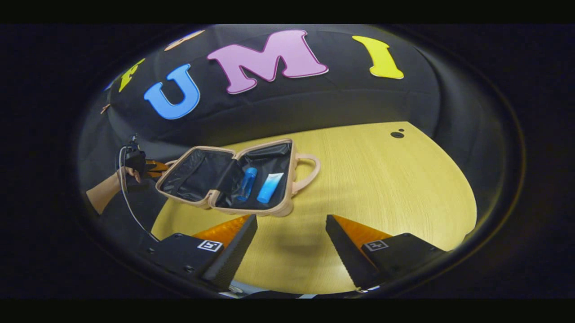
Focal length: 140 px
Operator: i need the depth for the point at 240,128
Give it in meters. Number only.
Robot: 0.563
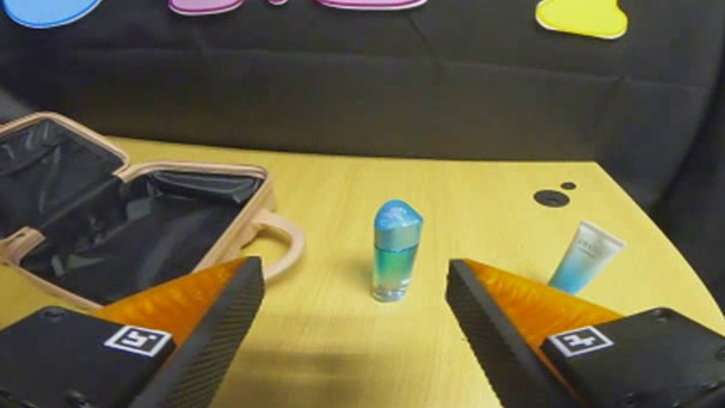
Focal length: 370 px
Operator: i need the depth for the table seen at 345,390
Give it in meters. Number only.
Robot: 0.247
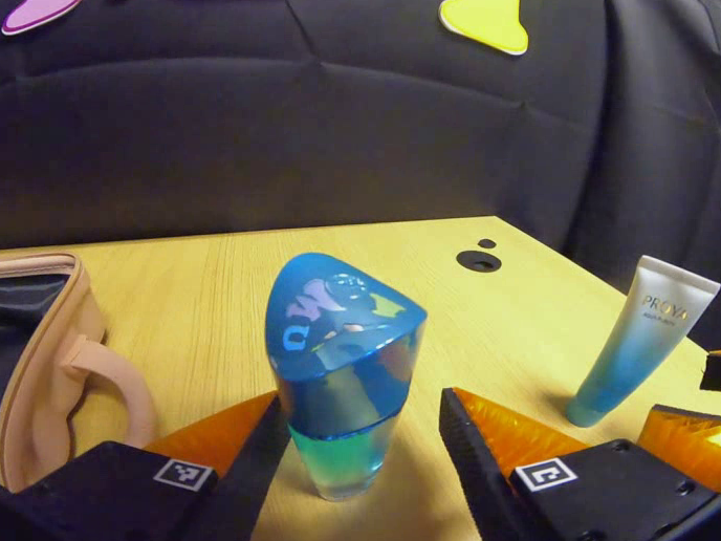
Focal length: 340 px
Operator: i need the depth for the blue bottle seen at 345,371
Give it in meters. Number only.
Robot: 0.067
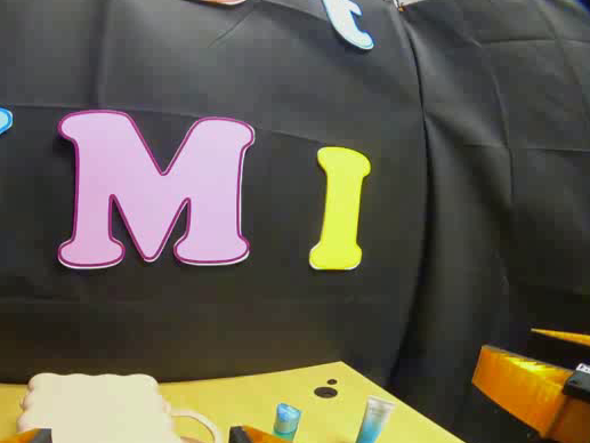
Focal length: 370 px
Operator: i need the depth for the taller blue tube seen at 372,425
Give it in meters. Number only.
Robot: 0.513
